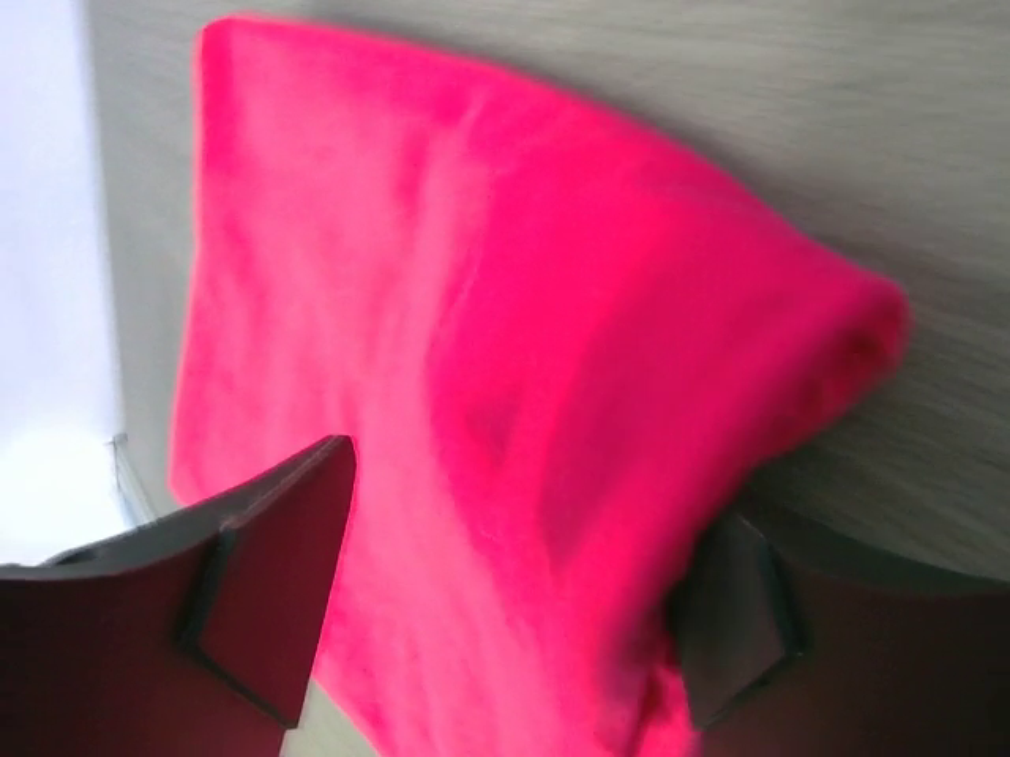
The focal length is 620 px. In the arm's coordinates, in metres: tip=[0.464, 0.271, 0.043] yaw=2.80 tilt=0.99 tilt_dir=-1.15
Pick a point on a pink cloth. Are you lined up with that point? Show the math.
Pink cloth: at (464, 268)
Where the gripper would land if lowered straight down: (515, 446)
Error right in the picture ≈ -0.024 m
Error up in the picture ≈ 0.043 m
Picture right, in the arm's axes = (cos(yaw), sin(yaw)) = (cos(2.80), sin(2.80)) = (-0.942, 0.335)
Picture up, in the arm's axes = (-sin(yaw), cos(yaw)) = (-0.335, -0.942)
Move = error right · picture right + error up · picture up = -0.024 · (-0.942, 0.335) + 0.043 · (-0.335, -0.942) = (0.008, -0.049) m
Target = tip + move = (0.464, 0.271) + (0.008, -0.049) = (0.472, 0.222) m
Length of the move = √(0.008² + (-0.049)²) = 0.050 m
Lined up (within 0.02 m)? 0.050 ≥ 0.02, so no
